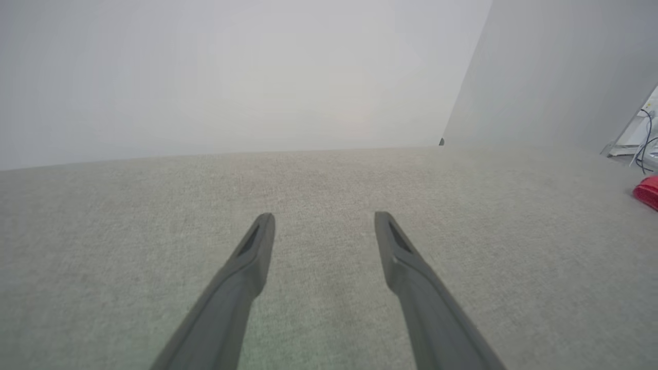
<question>Find the distance between point 371,152 and the camera. Report lengths in centimeters.</question>
<answer>about 33.1cm</answer>
<question>Find the distance between point 496,255 and the camera. Report lengths in centimeters.</question>
<answer>about 18.4cm</answer>
<question>Find the distance between point 386,126 and the camera. Report lengths in centimeters.</question>
<answer>about 61.4cm</answer>
<question>Find the distance between point 172,121 and the camera. Report lengths in centimeters.</question>
<answer>about 47.1cm</answer>
